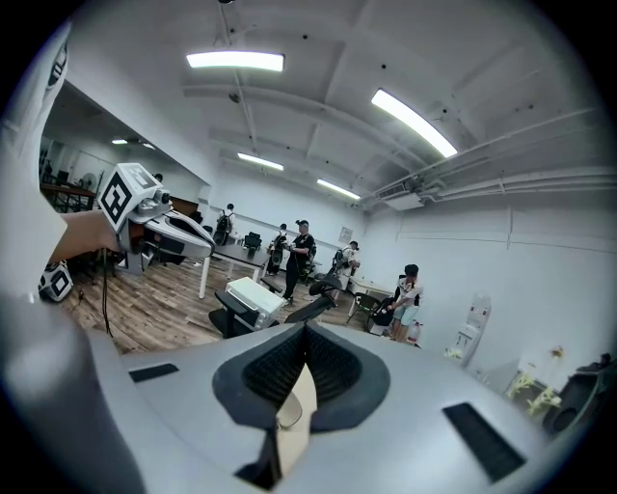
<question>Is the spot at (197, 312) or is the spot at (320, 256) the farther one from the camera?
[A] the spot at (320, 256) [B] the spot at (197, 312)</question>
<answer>A</answer>
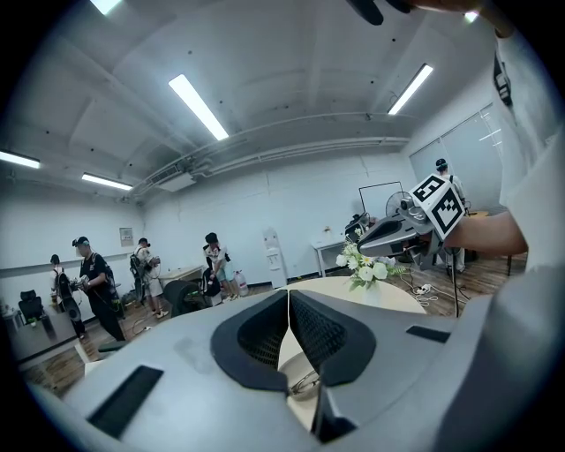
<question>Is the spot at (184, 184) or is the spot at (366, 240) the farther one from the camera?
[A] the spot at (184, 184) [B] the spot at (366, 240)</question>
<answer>A</answer>
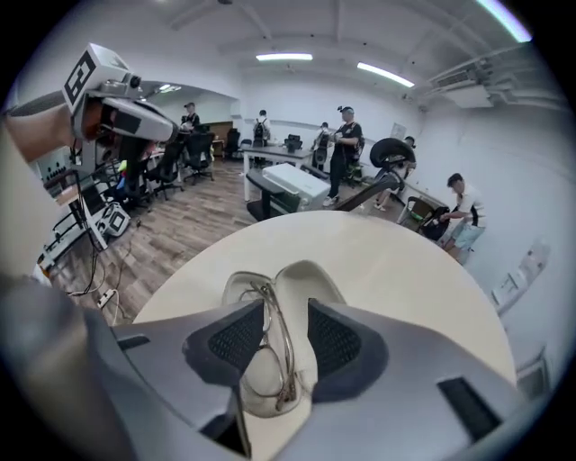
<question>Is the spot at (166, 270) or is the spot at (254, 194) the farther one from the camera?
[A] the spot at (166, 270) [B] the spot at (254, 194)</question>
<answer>B</answer>
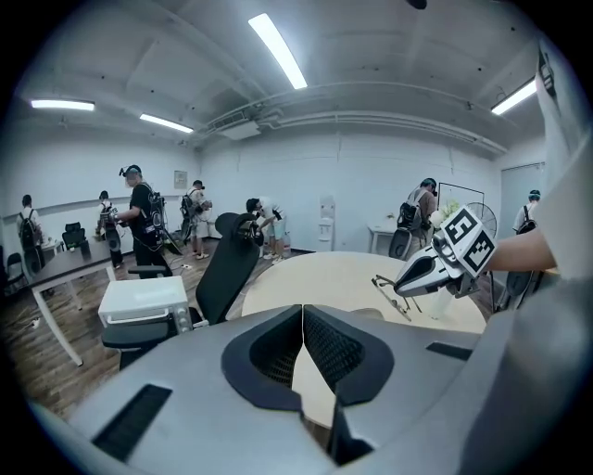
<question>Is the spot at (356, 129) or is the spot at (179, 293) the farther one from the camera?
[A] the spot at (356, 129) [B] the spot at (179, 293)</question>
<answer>A</answer>
